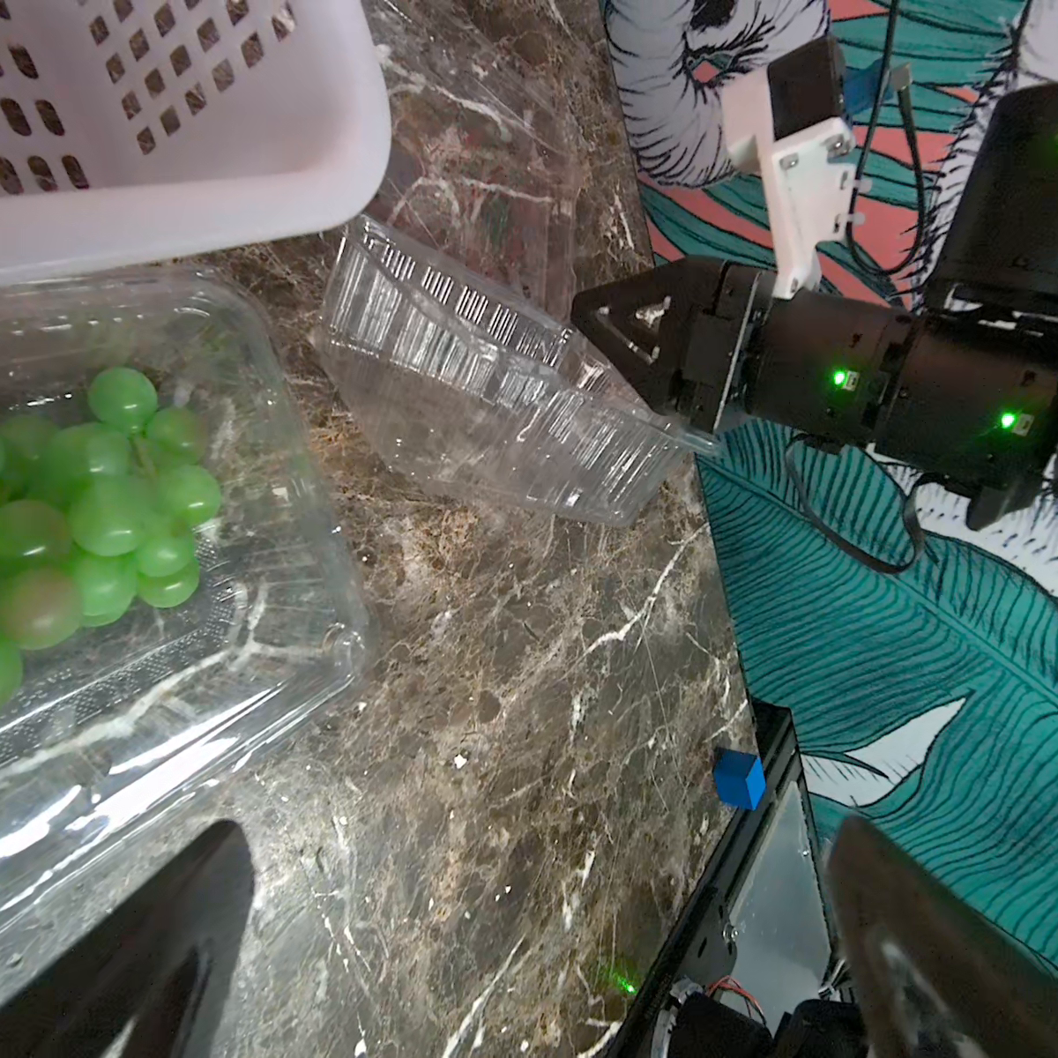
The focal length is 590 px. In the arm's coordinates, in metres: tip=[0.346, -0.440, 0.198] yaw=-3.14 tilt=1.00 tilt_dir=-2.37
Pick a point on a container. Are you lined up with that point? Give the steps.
Container: pixel (169, 692)
Going straight down, the gripper lands at: (162, 722)
Gap right in the image: about 0.002 m
Gap up in the image: about 0.010 m
Image right, in the arm's axes = (cos(yaw), sin(yaw)) = (cos(-3.14), sin(-3.14)) = (-1.000, -0.002)
Image up, in the arm's axes = (-sin(yaw), cos(yaw)) = (0.002, -1.000)
Move = gap right * image right + gap up * image up = 0.002 * (-1.000, -0.002) + 0.010 * (0.002, -1.000) = (-0.002, -0.010) m
Target = tip + move = (0.346, -0.440) + (-0.002, -0.010) = (0.344, -0.450) m
Distance to move = sqrt((-0.002)^2 + (-0.010)^2) = 0.010 m
Lined up (within 0.02 m)? 0.010 < 0.02, so yes
